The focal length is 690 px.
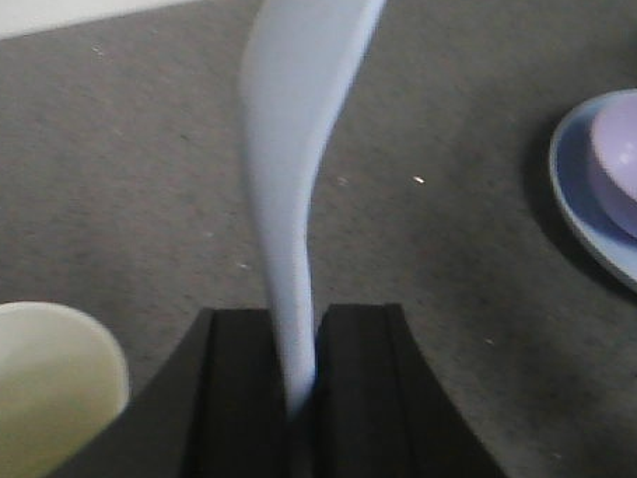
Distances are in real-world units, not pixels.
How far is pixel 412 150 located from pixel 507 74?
0.134m

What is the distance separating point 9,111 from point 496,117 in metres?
0.380

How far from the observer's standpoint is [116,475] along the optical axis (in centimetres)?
7.3

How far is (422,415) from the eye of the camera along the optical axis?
87mm

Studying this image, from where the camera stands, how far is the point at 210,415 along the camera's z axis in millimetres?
89

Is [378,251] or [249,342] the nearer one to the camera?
[249,342]

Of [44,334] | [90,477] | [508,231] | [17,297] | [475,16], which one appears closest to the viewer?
[90,477]

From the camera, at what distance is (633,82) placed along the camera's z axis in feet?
1.980

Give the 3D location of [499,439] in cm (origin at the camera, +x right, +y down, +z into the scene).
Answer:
(10.0, 11.0, 40.3)

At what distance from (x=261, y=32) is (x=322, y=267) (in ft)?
1.156

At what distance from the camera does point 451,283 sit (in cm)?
46.1

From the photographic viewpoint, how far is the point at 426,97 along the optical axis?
0.568 meters

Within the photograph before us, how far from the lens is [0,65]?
54.3cm

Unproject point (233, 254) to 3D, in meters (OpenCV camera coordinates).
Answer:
(-0.056, 0.010, 0.458)

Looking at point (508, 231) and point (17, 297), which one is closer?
point (17, 297)

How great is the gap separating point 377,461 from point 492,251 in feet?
1.365

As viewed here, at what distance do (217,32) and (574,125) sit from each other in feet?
0.998

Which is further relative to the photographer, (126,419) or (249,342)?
(249,342)

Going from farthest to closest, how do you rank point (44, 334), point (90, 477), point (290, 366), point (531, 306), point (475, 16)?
point (475, 16)
point (531, 306)
point (44, 334)
point (290, 366)
point (90, 477)

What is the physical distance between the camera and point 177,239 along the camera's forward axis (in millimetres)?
461

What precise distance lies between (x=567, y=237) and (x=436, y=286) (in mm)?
108

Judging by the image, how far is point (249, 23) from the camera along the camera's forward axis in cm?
60.8

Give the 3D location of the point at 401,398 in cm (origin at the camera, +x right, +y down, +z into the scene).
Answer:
(1.0, 2.0, 9.0)
